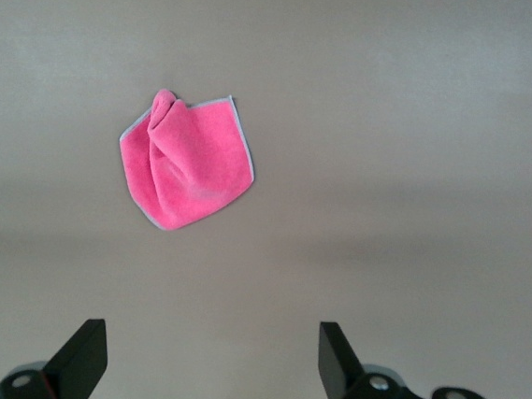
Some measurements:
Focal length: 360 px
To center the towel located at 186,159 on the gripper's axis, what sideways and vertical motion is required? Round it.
5 centimetres left, 7 centimetres up
